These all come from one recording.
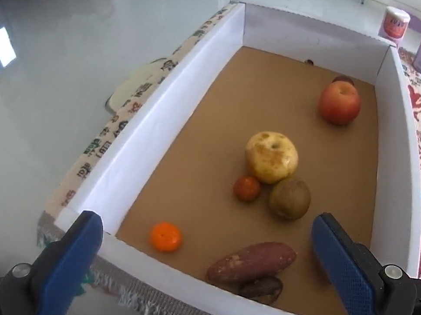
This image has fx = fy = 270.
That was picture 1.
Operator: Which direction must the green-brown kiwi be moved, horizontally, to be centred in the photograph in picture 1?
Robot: Left.
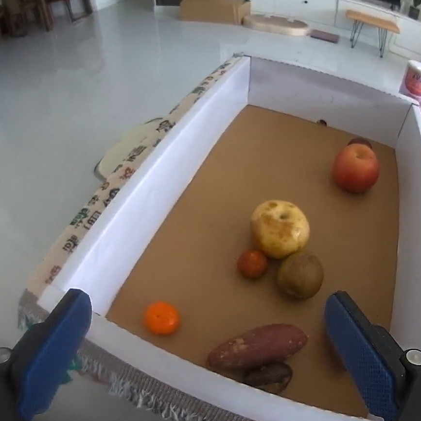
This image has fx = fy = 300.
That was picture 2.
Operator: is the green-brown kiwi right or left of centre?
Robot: Right.
